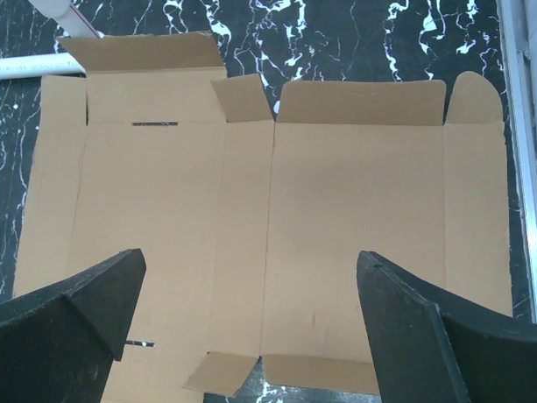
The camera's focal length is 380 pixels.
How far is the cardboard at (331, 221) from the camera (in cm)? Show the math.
True size ≈ 55.1 cm
Endpoints: (22, 232), (508, 215)
Size in pixels = √((508 − 22)² + (232 − 215)²) = 486 px
Distance from the camera = focal length × true size ÷ size in pixels = 380 × 55.1 ÷ 486 = 43.1 cm
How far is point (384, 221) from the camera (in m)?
0.399
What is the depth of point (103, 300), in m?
0.112
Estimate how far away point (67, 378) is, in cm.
9.2
